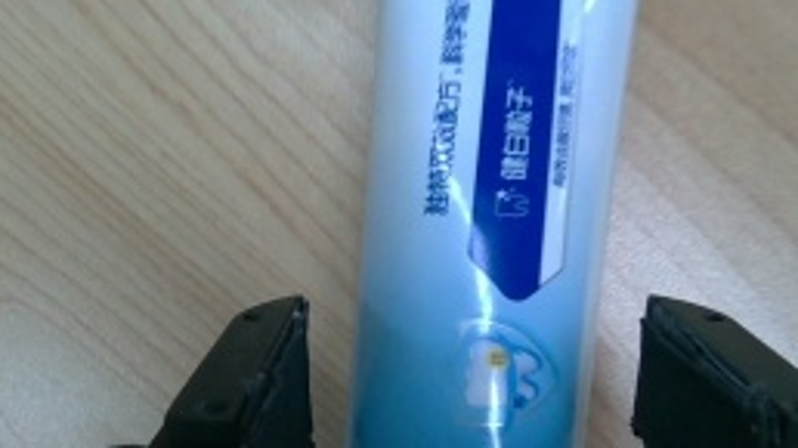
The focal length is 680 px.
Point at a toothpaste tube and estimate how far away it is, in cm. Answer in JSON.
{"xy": [511, 7], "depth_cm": 10.4}
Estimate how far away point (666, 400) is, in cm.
9.0
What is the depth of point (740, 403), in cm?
7.3
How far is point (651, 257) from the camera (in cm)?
12.8
